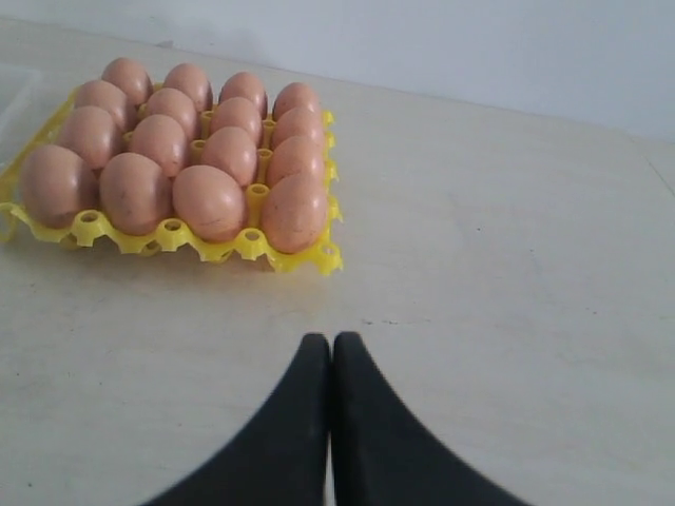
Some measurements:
**Question:** How far into the scene is the yellow tray @ [170, 235], counting from the camera?
**Answer:** 32.1 centimeters

**Question:** I want the one farther from the camera, point [595, 268] or the brown eggs @ [230, 155].
**Answer:** point [595, 268]

**Question:** Guess how far point [662, 229] is from the lens.
**Answer:** 50.7 centimeters

**Question:** Measure how far the brown eggs @ [230, 155] and the yellow tray @ [170, 235] are from each other.
**Answer:** 7.6 centimeters

